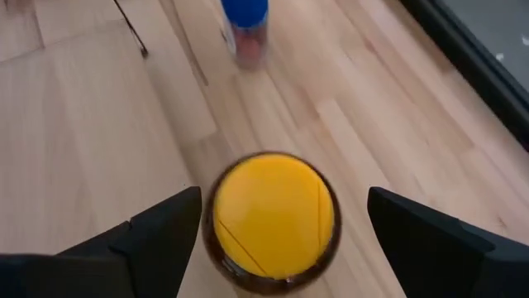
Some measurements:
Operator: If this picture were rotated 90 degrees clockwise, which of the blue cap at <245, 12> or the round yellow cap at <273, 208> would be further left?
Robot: the round yellow cap
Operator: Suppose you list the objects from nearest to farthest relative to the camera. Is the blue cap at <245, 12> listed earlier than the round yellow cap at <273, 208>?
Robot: no
